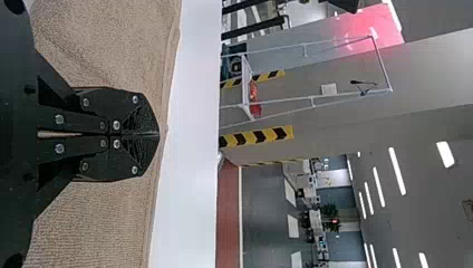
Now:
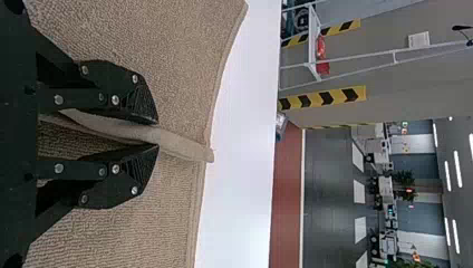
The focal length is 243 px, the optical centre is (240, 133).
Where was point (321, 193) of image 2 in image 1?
[260, 230]
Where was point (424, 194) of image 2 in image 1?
[346, 224]
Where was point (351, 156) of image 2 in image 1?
[285, 192]
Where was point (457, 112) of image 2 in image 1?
[361, 147]
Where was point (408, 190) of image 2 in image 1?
[334, 221]
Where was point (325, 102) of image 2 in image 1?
[258, 140]
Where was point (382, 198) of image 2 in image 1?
[313, 231]
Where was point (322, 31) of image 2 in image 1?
[254, 77]
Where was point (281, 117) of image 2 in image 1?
[219, 155]
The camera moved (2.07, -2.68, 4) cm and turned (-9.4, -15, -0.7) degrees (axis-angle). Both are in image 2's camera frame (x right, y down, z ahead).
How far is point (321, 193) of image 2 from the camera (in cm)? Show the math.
In image 1: (260, 230)
Lens distortion: small
Without the rotation = (260, 230) rotated by (9.4, 15, 0.7) degrees = (323, 191)
Disparity in x = 323 - 321 = 2 px, too small to triangulate
Depth ~ 362.1 cm
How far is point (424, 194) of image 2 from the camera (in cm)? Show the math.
In image 1: (346, 224)
Lens distortion: small
Without the rotation = (346, 224) rotated by (9.4, 15, 0.7) degrees = (424, 193)
Disparity in y = 193 - 194 = -1 px, too small to triangulate
Depth ~ 1082.8 cm
